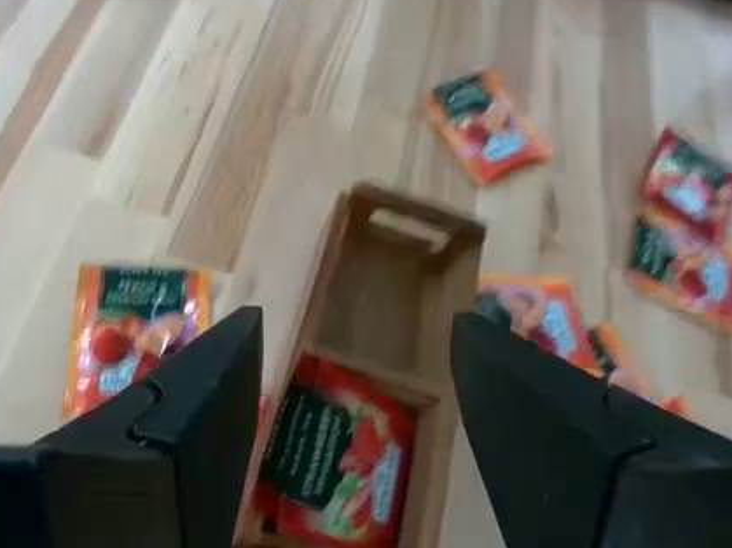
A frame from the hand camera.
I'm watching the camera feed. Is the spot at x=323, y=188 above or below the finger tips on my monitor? Above
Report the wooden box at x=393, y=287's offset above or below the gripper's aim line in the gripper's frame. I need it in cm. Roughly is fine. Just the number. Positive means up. -8
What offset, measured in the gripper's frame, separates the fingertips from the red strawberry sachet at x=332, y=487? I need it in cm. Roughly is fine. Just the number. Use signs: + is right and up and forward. [0, -12, 9]
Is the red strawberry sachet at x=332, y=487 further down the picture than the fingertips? Yes
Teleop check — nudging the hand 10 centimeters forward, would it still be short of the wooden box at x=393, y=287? Yes
